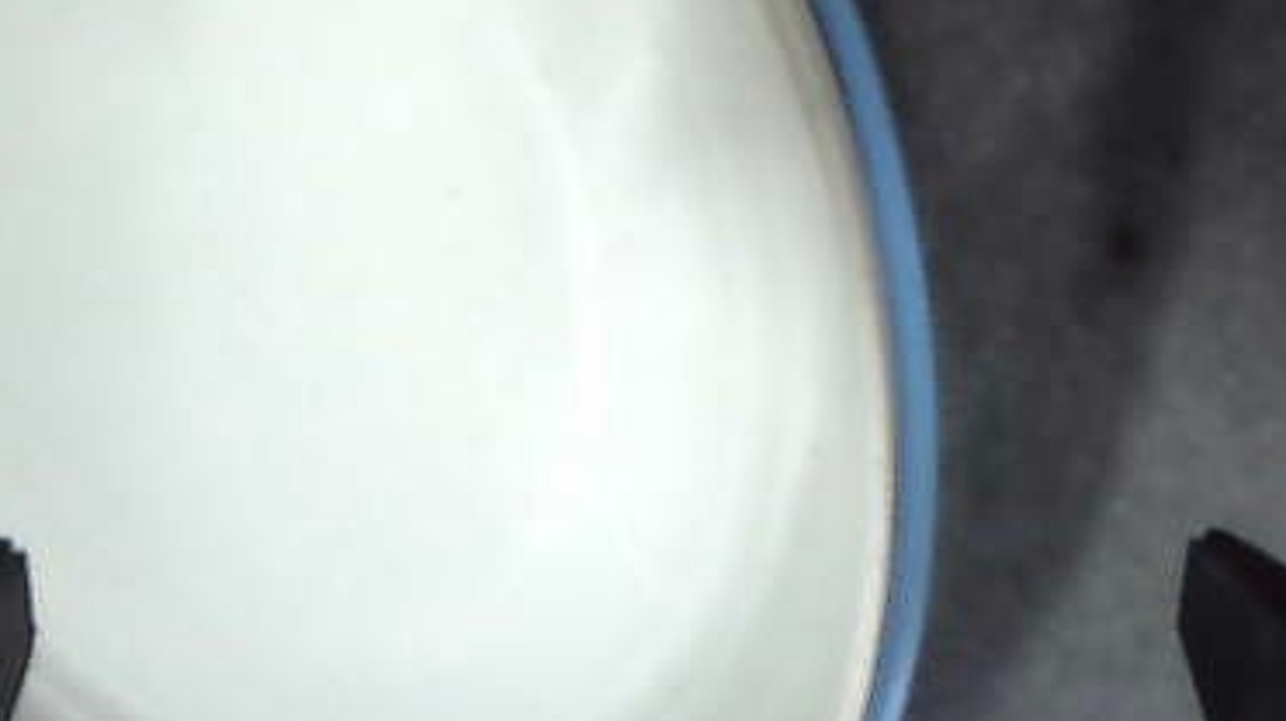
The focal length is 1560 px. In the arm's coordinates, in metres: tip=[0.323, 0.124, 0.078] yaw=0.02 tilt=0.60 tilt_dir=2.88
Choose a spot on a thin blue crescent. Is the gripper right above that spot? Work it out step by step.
Thin blue crescent: pixel (913, 372)
Spot straight below the gripper: (848, 429)
Offset right in the picture ≈ 0.007 m
Offset up in the picture ≈ 0.008 m
Picture right, in the arm's axes = (cos(yaw), sin(yaw)) = (cos(0.02), sin(0.02)) = (1.000, 0.020)
Picture up, in the arm's axes = (-sin(yaw), cos(yaw)) = (-0.020, 1.000)
Move = offset right × picture right + offset up × picture up = 0.007 × (1.000, 0.020) + 0.008 × (-0.020, 1.000) = (0.007, 0.008) m
Target = tip + move = (0.323, 0.124) + (0.007, 0.008) = (0.330, 0.132) m
Distance to move = √(0.007² + 0.008²) = 0.011 m
Lined up (within 0.02 m)? 0.011 < 0.02, so yes
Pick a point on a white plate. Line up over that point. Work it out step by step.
White plate: pixel (202, 181)
Spot straight below the gripper: (848, 429)
Offset right in the picture ≈ -0.091 m
Offset up in the picture ≈ 0.015 m
Picture right, in the arm's axes = (cos(yaw), sin(yaw)) = (cos(0.02), sin(0.02)) = (1.000, 0.020)
Picture up, in the arm's axes = (-sin(yaw), cos(yaw)) = (-0.020, 1.000)
Move = offset right × picture right + offset up × picture up = -0.091 × (1.000, 0.020) + 0.015 × (-0.020, 1.000) = (-0.091, 0.013) m
Target = tip + move = (0.323, 0.124) + (-0.091, 0.013) = (0.232, 0.137) m
Distance to move = √((-0.091)² + 0.013²) = 0.092 m
Lined up already (within 0.02 m)? 0.092 ≥ 0.02, so no
